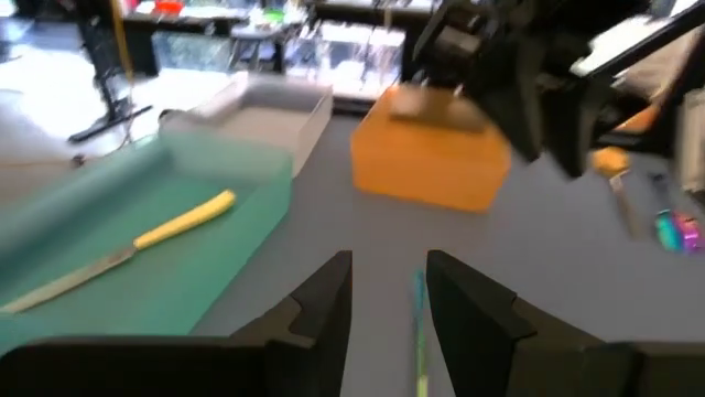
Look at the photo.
### how far apart the spot at pixel x=559, y=186 and the point @ x=419, y=320
321 mm.

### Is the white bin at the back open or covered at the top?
The white bin is open at the top.

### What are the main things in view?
A teal bin with a yellow-handled knife in it, a white bin, an orange box, a thin stick-like object, a few tools on the right and black gripper parts are in view.

### How long would a straight line from the spot at pixel x=573, y=199 to the spot at pixel x=290, y=253 be?
371 mm.

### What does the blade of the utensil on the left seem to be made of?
Metal

### Who is nearer to the camera, the spot at pixel x=24, y=261 or the spot at pixel x=475, y=361?
The spot at pixel x=475, y=361.

